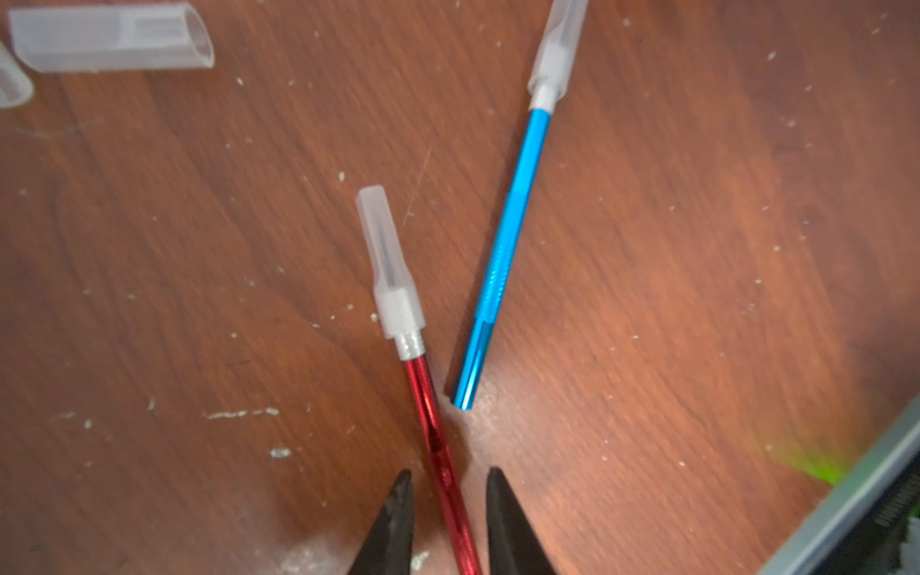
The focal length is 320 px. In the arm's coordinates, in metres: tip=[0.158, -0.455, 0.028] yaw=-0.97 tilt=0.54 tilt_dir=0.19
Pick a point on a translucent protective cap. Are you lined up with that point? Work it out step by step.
Translucent protective cap: at (394, 286)
Where the gripper would land: (445, 463)
Gap right in the image ≈ -0.017 m
Gap up in the image ≈ 0.054 m
Image right, in the arm's axes = (cos(yaw), sin(yaw)) = (cos(-0.97), sin(-0.97)) = (0.565, -0.825)
Image up, in the arm's axes = (-sin(yaw), cos(yaw)) = (0.825, 0.565)
Move = gap right * image right + gap up * image up = -0.017 * (0.565, -0.825) + 0.054 * (0.825, 0.565) = (0.035, 0.045) m
Goal = tip + move = (0.158, -0.455) + (0.035, 0.045) = (0.193, -0.410) m
Length of the move = sqrt(0.035^2 + 0.045^2) = 0.057 m
Lined up (within 0.02 m)? 0.057 >= 0.02, so no
